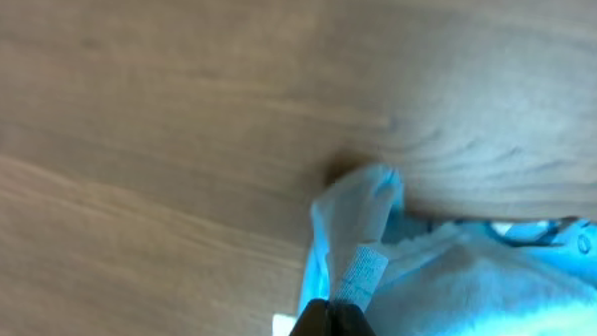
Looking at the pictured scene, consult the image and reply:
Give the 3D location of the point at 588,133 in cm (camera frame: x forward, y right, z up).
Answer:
(30.7, 21.9, 2.6)

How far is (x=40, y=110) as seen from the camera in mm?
405

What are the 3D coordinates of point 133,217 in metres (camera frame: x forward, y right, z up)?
(0.394, -0.144, -0.043)

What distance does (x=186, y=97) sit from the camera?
374mm

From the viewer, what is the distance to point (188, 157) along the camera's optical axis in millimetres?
378

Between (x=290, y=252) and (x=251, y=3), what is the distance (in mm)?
208

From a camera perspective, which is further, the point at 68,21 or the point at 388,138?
the point at 68,21

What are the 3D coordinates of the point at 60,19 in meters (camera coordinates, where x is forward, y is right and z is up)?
(0.394, -0.206, 0.130)

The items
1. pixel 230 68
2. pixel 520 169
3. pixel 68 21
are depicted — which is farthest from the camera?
pixel 68 21

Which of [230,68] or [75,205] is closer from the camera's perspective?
[230,68]

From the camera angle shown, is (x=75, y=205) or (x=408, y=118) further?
(x=75, y=205)

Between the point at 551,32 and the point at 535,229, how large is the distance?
150 millimetres

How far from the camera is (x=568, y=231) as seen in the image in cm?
31.2

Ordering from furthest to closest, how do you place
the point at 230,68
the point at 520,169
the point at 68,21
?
the point at 68,21 > the point at 230,68 > the point at 520,169

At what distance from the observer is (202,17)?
366mm

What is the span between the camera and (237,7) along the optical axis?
0.358 m

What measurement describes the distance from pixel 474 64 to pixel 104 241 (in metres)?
0.350

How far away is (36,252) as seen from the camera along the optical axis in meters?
0.418

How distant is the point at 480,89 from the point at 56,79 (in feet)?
1.187

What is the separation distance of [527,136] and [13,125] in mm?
443

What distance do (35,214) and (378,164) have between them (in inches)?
12.43

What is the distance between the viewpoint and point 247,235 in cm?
37.2

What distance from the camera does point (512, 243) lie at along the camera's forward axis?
32.4cm
